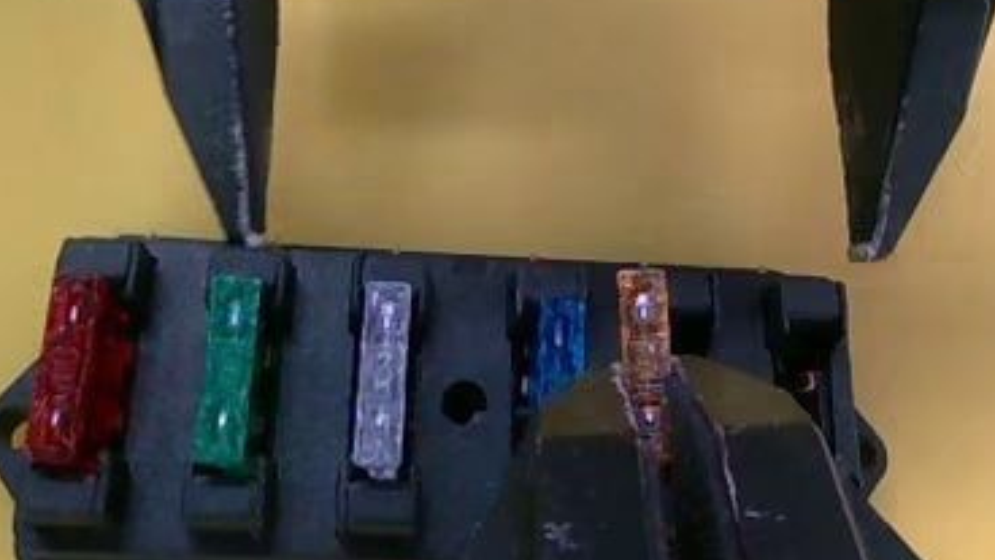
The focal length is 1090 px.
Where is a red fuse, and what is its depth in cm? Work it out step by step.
Pixel: (79, 374)
Endpoints: (68, 468), (100, 276)
Size in the image = sqrt((100 - 68)^2 + (468 - 276)^2) = 195 px
Physical size: about 2.1 cm
Distance from the camera = focal length * physical size / size in the image = 1090 * 2.1 / 195 = 11.7 cm
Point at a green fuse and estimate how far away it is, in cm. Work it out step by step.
Pixel: (231, 412)
Endpoints: (222, 472), (240, 278)
Size in the image = sqrt((240 - 222)^2 + (472 - 278)^2) = 195 px
Physical size: about 2.2 cm
Distance from the camera = focal length * physical size / size in the image = 1090 * 2.2 / 195 = 12.3 cm
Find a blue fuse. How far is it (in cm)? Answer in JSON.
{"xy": [561, 347], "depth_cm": 12.3}
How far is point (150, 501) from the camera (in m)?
0.12
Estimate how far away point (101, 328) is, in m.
0.12
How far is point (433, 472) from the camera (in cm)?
12.0
